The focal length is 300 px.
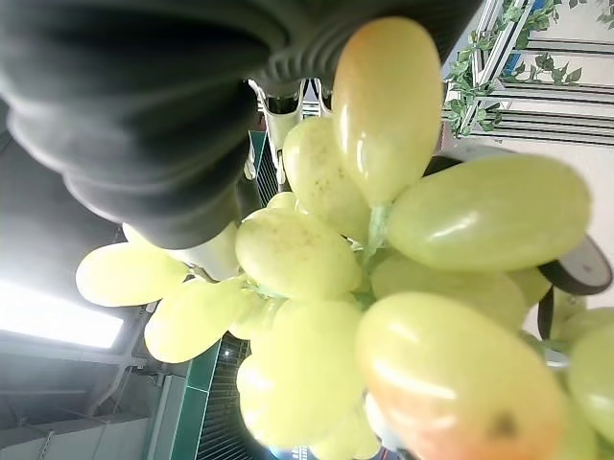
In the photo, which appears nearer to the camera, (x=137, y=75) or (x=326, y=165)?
(x=137, y=75)

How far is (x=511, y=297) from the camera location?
3.03 inches

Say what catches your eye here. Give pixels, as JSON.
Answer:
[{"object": "grapes", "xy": [384, 278]}]

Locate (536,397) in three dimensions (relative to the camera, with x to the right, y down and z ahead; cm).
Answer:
(4.5, 2.8, 5.5)

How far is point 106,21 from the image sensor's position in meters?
0.040

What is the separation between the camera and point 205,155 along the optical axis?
0.061m

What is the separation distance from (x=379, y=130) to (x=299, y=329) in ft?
0.181

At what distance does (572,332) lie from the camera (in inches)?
4.26

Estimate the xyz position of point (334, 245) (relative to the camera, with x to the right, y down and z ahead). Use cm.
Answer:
(1.2, 0.0, 8.6)

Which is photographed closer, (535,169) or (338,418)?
(535,169)

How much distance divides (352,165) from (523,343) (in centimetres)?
5.2

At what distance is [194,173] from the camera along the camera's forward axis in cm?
6.5

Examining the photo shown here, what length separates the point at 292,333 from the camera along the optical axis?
8.5 centimetres

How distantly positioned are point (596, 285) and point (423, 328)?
6.5 centimetres

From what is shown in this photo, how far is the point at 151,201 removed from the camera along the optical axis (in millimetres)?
66

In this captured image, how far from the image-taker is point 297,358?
82 mm

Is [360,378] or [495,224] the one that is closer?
[495,224]

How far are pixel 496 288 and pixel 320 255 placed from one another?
45mm
